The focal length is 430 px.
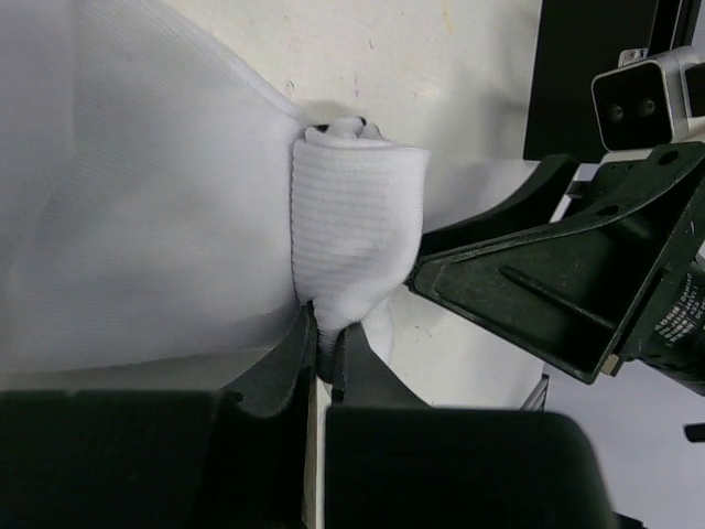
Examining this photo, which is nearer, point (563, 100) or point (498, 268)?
point (498, 268)

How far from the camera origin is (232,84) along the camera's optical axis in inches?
4.89

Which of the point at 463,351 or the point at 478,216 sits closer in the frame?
the point at 478,216

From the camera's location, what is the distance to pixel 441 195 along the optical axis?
24.8 centimetres

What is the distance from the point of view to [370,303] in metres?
0.138

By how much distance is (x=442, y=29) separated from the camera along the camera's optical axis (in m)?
0.214

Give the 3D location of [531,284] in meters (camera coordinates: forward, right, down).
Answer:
(0.164, 0.069, 0.007)

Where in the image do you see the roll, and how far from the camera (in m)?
[355,215], 0.133 m

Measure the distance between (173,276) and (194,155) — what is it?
1.34 inches

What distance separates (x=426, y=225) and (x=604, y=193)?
88 millimetres

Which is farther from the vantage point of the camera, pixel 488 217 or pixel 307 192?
pixel 488 217

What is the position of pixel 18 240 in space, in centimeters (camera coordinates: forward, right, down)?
(9.0, -7.0, -0.6)

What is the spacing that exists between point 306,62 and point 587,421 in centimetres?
73.4

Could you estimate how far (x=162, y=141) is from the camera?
0.111m

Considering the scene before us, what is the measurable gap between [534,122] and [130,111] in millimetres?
326

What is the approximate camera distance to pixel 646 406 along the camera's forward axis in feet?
2.059

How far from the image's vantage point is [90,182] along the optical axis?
99 millimetres

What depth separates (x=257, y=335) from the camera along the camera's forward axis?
0.146 metres
